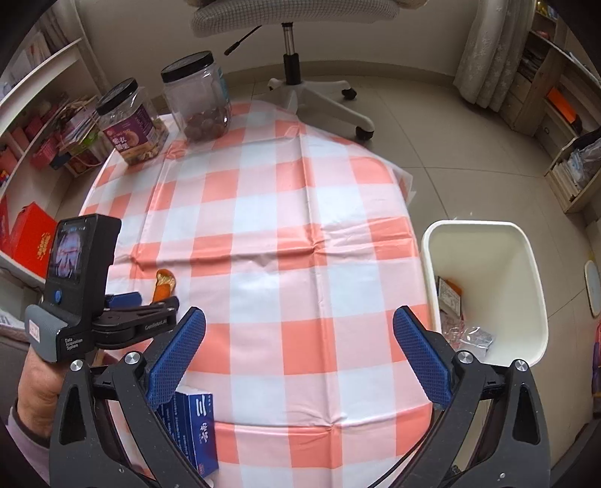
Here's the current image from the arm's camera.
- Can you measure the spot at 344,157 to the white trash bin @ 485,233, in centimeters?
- about 25.1 cm
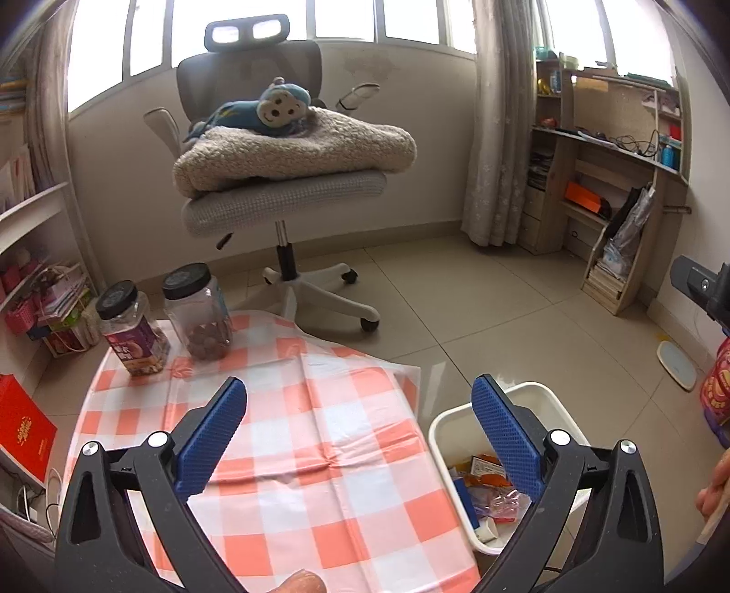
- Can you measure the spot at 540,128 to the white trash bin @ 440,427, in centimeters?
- about 150.5 cm
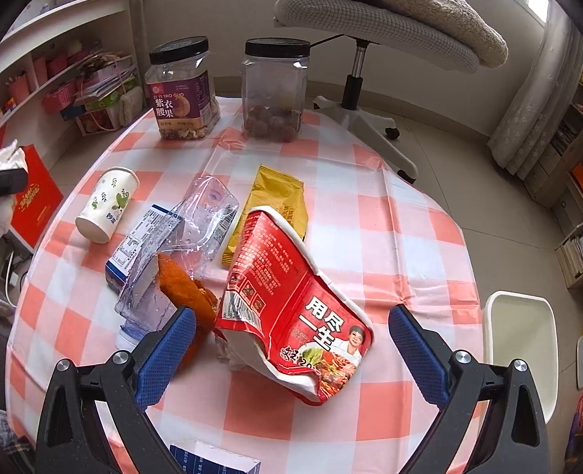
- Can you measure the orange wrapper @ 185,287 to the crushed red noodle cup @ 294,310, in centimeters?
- about 8.1 cm
